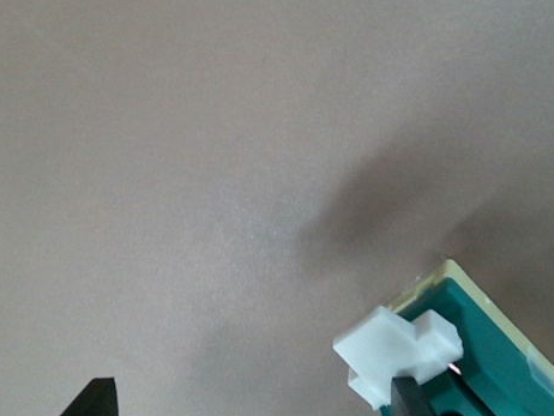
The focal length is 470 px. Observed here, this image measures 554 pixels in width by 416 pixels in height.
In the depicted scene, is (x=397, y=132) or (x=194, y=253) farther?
(x=194, y=253)

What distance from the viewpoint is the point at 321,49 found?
174 millimetres

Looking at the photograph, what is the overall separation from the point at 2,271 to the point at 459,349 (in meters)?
0.26

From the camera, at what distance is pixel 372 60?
0.17 m

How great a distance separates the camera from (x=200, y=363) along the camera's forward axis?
23.9 cm

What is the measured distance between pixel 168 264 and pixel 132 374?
0.08m

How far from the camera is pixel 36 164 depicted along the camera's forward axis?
0.25 m

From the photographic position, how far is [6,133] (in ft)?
0.82

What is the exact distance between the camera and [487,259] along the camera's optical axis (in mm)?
171

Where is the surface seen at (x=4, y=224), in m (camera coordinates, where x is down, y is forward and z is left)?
(0.010, 0.270, 0.158)

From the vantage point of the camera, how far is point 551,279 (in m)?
0.16

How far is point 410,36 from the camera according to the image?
0.16m

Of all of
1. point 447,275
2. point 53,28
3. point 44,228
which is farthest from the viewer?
point 44,228

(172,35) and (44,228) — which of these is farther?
(44,228)

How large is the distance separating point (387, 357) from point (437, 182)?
0.219 feet

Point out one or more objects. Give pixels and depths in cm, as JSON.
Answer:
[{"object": "white lever", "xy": [396, 350], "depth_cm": 14.4}]

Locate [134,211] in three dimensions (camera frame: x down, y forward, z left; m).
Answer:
(0.002, 0.230, 0.070)
